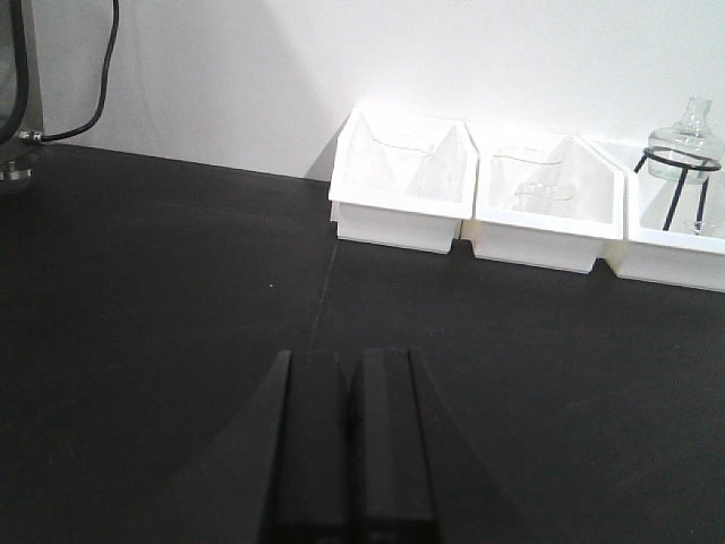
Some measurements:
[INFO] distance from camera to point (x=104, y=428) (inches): 13
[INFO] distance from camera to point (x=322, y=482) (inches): 3
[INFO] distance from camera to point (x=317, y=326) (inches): 18
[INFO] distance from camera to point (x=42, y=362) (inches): 15
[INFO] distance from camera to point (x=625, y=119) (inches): 30
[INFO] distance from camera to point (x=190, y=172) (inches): 30
